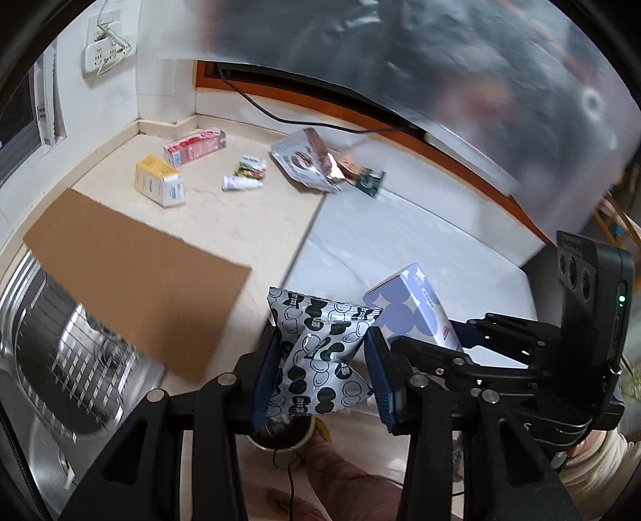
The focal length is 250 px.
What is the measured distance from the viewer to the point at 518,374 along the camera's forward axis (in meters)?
0.091

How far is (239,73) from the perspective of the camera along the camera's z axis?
15.28 inches

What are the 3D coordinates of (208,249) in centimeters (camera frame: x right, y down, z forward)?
(-15.6, -3.0, 32.0)

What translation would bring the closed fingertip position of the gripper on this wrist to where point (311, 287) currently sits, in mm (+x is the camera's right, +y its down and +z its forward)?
(-11, -12, 204)

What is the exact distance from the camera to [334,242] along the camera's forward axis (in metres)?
0.390

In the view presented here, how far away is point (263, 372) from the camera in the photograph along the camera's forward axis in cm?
8.2

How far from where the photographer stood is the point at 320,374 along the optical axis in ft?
0.318

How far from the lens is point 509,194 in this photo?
38.0 centimetres

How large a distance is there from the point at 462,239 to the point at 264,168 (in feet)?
1.533

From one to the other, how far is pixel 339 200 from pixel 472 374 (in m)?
0.401

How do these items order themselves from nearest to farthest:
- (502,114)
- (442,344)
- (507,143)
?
1. (442,344)
2. (502,114)
3. (507,143)

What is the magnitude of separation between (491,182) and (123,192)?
71.3 cm

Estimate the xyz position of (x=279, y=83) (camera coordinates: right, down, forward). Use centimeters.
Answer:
(-8.2, -38.6, 39.6)

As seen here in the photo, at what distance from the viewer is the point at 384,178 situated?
50.3cm

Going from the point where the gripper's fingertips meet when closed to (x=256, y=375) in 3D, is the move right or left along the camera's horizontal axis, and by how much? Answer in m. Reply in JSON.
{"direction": "left", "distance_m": 0.022}

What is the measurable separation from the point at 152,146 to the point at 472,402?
25.93 inches

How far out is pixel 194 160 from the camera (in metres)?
0.421

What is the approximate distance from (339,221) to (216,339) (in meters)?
0.276

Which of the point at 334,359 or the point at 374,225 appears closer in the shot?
the point at 334,359

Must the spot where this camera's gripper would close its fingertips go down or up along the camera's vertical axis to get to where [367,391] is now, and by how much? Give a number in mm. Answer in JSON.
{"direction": "down", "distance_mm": 18}

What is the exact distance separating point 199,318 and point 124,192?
30.5 centimetres

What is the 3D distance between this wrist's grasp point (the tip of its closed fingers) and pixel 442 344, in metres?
0.083

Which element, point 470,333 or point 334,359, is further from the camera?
point 470,333

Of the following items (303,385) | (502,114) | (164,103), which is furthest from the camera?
(164,103)

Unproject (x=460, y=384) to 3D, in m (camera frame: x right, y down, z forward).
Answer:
(0.072, 0.058, 0.101)

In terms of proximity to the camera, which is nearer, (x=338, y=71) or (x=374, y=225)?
(x=338, y=71)

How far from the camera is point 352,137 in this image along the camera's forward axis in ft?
1.472
